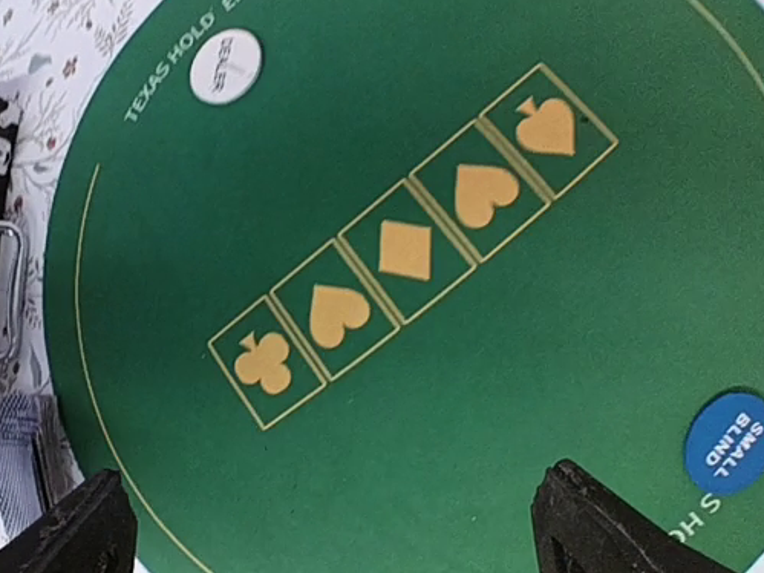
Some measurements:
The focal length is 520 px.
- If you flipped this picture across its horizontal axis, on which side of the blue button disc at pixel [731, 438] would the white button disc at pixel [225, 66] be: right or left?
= left
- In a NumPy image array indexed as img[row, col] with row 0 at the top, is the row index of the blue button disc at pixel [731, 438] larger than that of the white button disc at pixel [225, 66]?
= yes
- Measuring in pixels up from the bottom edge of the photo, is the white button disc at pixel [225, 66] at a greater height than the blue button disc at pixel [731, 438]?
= yes
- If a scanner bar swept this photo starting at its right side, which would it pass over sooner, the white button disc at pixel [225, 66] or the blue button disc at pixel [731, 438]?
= the blue button disc
